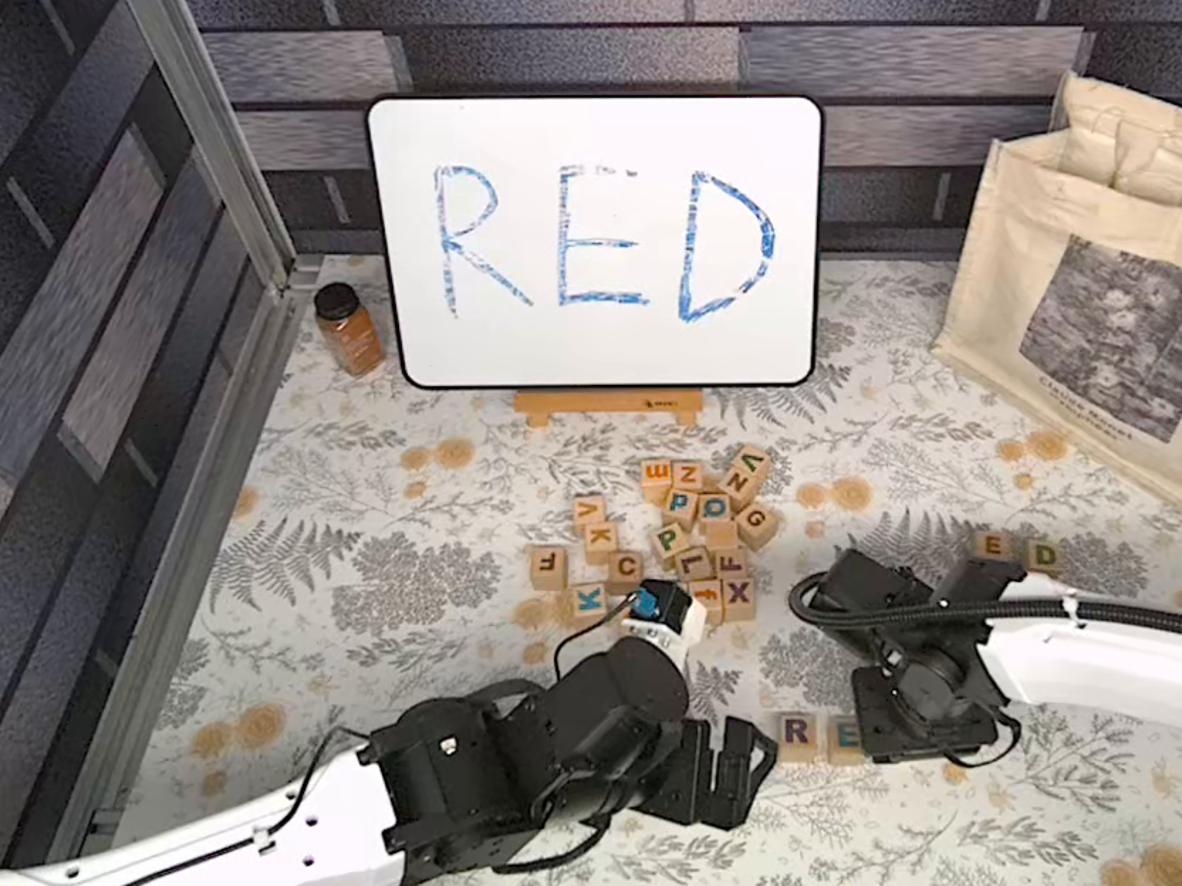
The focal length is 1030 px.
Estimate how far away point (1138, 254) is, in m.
0.913
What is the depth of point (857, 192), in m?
1.209
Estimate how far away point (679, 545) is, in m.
0.961
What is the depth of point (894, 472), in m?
1.049
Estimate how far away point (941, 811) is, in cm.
84.0
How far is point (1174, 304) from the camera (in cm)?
91.8
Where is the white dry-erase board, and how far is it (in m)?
(539, 240), 0.984 m
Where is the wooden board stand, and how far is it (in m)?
(686, 406), 1.058 m
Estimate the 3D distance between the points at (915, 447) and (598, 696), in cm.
58.0
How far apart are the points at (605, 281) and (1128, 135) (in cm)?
51.5
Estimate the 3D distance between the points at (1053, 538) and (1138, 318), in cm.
22.7
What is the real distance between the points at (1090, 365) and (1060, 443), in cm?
12.1
